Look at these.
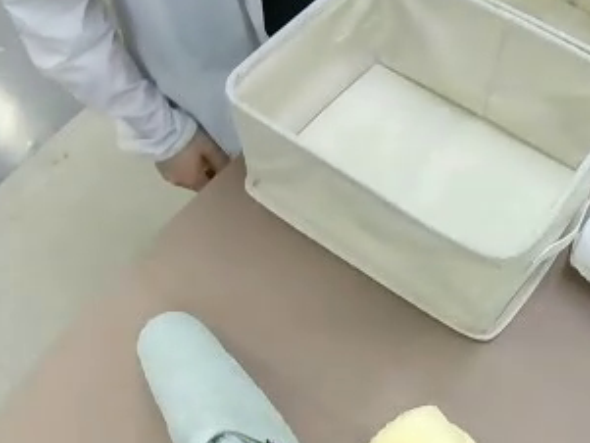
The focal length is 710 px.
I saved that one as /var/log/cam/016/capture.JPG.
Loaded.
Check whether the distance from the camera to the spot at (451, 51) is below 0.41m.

No

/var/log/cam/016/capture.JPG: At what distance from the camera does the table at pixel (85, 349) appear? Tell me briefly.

About 0.607m from the camera.

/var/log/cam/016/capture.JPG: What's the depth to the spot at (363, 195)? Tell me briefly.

Approximately 0.518m.

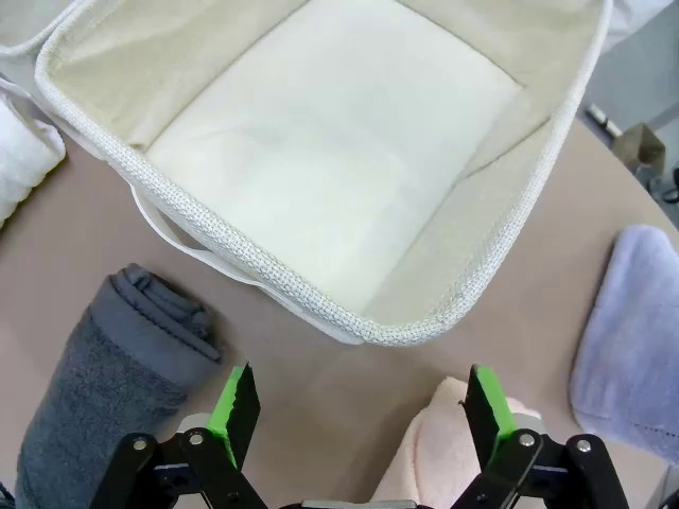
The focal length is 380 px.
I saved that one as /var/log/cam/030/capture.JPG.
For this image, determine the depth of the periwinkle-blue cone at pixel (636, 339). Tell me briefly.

Around 0.205m.

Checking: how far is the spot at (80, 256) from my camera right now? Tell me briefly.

It's about 0.240m away.

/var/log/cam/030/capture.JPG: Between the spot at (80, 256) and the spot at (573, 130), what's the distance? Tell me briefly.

About 0.435m, straight-line.

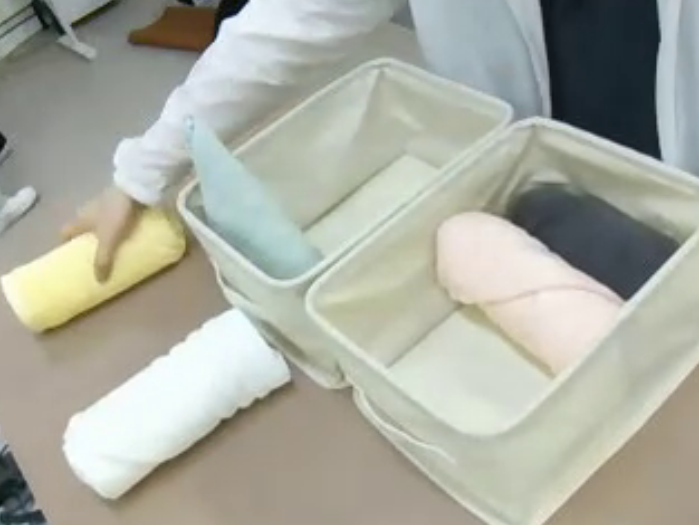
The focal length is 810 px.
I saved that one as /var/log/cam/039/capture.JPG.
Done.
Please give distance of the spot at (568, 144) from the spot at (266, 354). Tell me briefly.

It comes to 0.325m.

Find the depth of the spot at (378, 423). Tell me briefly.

It's about 0.640m away.

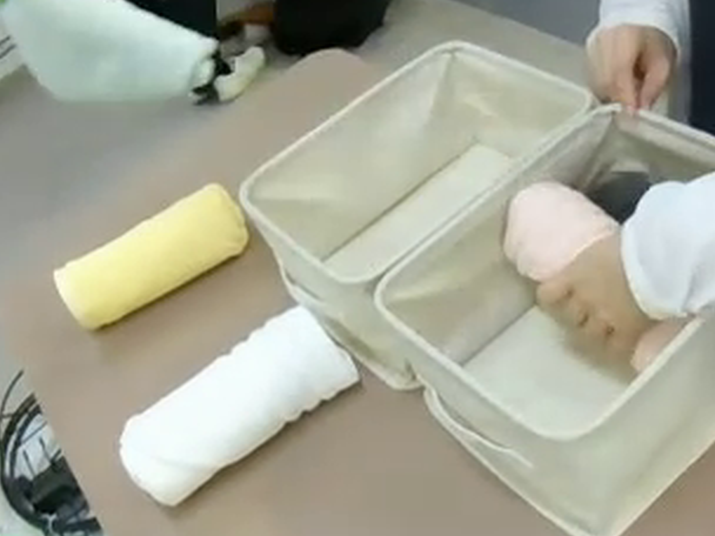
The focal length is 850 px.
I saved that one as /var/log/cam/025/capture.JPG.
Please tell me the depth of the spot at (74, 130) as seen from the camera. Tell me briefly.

3.405m from the camera.

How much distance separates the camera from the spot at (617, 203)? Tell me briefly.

I'd say 0.701m.

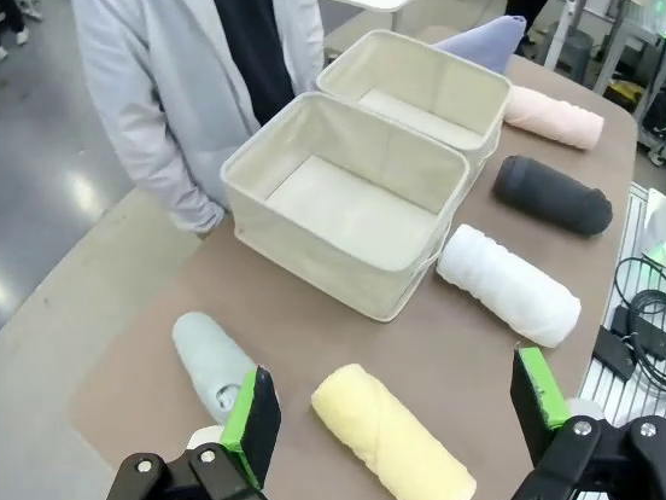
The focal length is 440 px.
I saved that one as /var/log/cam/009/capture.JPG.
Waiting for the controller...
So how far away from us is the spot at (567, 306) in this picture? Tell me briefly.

The depth is 0.521m.

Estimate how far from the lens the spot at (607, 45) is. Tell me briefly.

Close to 2.374m.

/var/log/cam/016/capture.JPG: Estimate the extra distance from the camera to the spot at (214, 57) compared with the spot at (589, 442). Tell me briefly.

The gap is 0.187m.

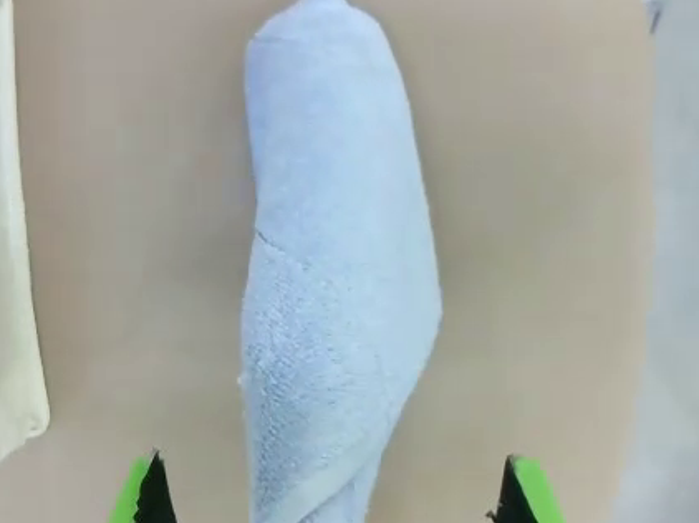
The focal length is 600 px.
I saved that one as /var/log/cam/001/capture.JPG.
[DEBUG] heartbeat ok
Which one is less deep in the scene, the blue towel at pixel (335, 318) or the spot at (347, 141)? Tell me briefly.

The blue towel at pixel (335, 318) is nearer the lens.

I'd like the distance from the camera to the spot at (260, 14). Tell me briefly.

About 0.299m.

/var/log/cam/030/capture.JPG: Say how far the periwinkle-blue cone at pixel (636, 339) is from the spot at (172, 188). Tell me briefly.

Just about 0.282m.

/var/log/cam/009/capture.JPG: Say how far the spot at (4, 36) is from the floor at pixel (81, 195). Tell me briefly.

~2.671m

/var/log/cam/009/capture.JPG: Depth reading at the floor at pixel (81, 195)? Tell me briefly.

The camera is 1.830m from the floor at pixel (81, 195).

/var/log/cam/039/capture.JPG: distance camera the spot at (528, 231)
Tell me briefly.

It's 0.717m away.

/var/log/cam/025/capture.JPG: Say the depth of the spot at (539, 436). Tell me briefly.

The camera is 0.506m from the spot at (539, 436).

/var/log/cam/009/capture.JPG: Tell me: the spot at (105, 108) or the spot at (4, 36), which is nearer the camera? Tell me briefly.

That's the spot at (105, 108).

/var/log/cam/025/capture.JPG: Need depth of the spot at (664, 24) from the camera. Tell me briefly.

The spot at (664, 24) sits about 0.746m away.

